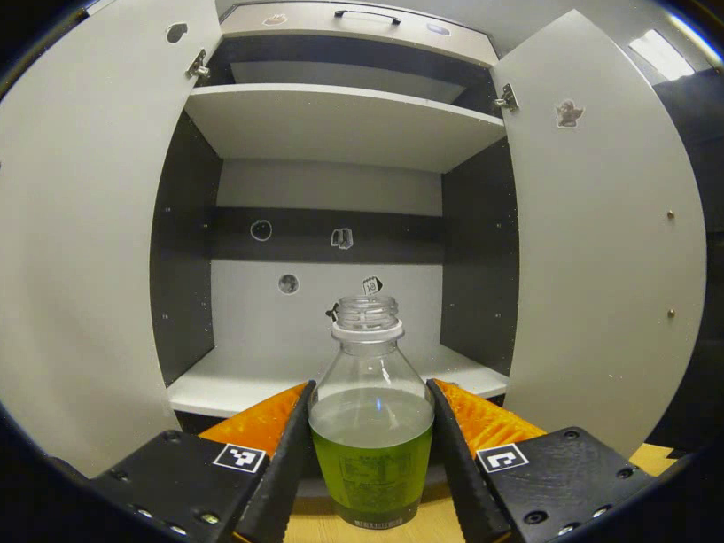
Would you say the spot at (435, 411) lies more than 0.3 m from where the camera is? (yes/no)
No.
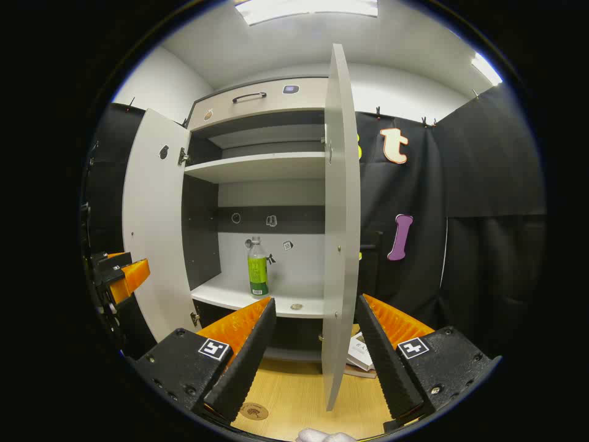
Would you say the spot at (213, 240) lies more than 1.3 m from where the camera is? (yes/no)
No.
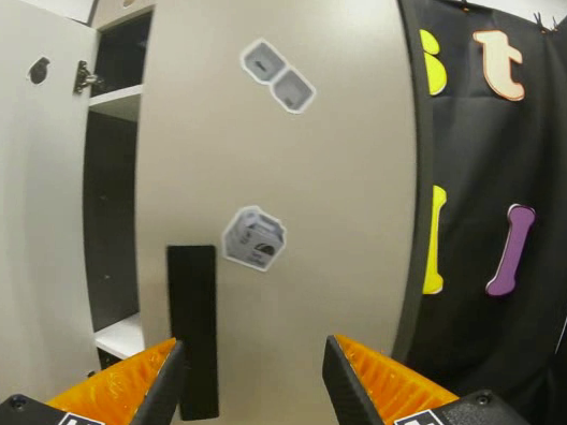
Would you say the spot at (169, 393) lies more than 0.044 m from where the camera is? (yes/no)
Yes.
